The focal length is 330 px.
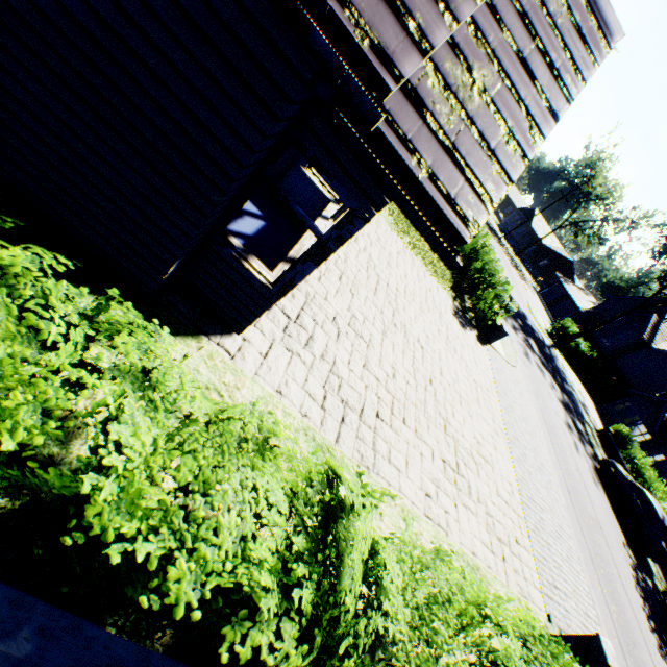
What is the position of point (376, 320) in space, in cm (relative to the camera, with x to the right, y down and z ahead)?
(107, -32, 829)

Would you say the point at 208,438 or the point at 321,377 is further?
the point at 321,377

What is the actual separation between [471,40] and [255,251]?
432cm

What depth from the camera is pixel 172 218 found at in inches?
133

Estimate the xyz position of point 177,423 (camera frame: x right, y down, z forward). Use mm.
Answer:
(-1708, 988, 3656)

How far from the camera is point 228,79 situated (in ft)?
8.38

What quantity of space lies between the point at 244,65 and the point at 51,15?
1.58 metres

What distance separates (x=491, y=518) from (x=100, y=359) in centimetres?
851

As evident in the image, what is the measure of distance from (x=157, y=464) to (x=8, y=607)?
1024mm

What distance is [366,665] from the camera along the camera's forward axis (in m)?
2.80

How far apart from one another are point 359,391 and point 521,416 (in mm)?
9723

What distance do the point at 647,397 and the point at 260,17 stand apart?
43145mm

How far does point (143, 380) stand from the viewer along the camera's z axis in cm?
197

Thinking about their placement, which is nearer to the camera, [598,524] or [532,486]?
[532,486]

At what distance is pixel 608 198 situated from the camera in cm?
5459

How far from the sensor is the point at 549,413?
16969 millimetres

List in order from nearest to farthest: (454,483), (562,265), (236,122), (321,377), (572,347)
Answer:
1. (236,122)
2. (321,377)
3. (454,483)
4. (572,347)
5. (562,265)

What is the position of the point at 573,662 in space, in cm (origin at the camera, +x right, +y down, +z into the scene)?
(298, 407, 413)

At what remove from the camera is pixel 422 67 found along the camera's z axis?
105 inches

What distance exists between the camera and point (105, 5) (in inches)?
96.7

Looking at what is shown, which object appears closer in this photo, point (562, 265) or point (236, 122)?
point (236, 122)

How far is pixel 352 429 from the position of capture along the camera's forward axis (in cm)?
566

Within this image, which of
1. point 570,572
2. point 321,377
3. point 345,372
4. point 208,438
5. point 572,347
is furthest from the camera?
point 572,347
